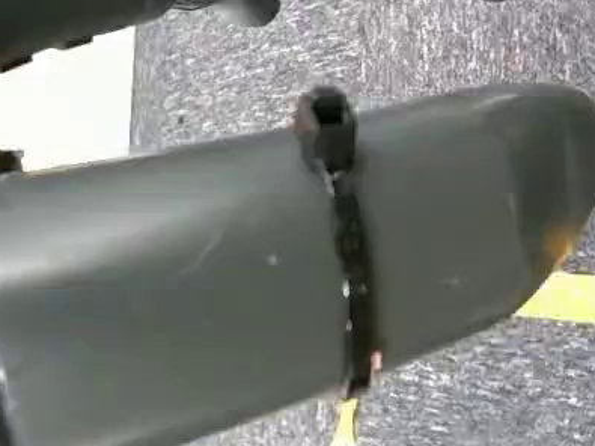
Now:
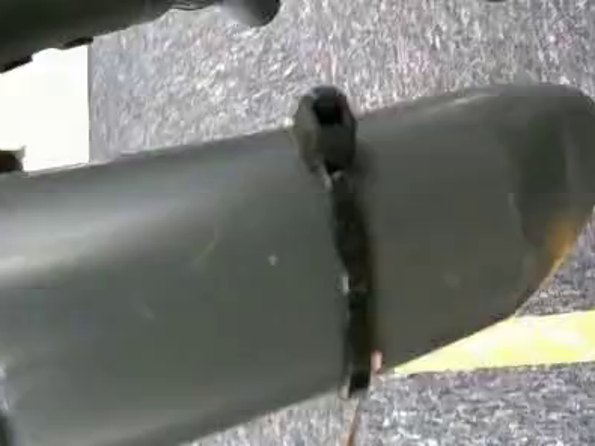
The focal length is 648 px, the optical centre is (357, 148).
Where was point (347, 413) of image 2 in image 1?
hidden
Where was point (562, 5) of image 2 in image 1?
out of view
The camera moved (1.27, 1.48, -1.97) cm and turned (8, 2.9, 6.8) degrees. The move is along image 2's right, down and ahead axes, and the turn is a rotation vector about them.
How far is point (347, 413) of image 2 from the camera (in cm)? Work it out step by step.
In image 1: hidden, so can't triangulate
Estimated depth ≈ 62.1 cm
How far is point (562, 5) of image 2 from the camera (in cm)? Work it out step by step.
In image 1: out of view, so can't triangulate
Estimated depth ≈ 50.0 cm
